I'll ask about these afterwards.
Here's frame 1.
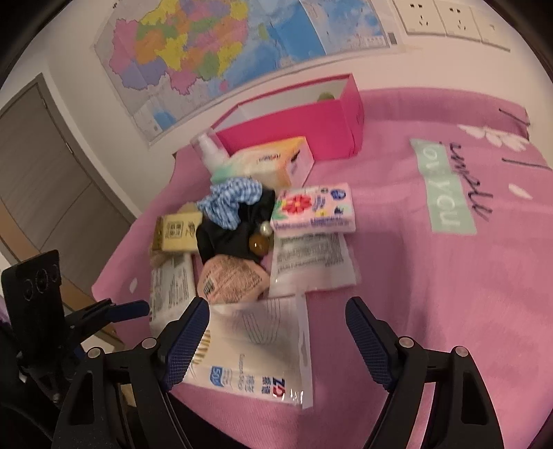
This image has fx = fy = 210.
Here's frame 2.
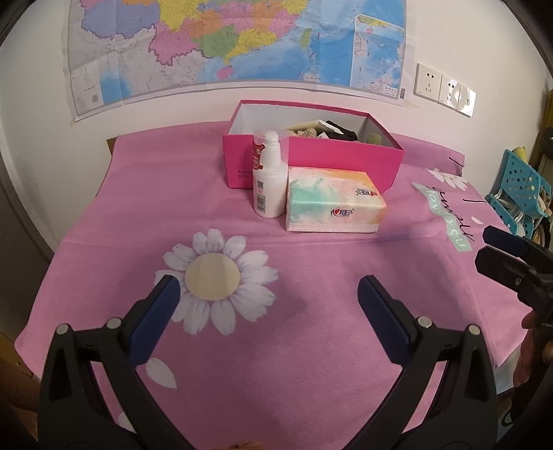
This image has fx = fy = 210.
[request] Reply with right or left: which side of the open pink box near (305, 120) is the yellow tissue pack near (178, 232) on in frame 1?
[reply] Left.
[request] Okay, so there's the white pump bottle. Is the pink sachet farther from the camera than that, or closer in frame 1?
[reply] Closer.
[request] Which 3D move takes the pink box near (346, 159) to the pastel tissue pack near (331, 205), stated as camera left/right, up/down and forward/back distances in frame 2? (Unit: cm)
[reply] Left: 4.1 cm, down: 7.1 cm, back: 5.3 cm.
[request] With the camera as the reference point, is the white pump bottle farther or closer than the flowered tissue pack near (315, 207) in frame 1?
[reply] Farther.
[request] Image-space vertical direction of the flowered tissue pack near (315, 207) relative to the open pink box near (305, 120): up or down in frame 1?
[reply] Down.
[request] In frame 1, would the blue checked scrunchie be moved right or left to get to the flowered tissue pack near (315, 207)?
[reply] Right.
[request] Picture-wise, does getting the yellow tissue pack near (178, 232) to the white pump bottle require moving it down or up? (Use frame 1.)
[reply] Up.
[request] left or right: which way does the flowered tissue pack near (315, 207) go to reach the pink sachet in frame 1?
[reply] Left.
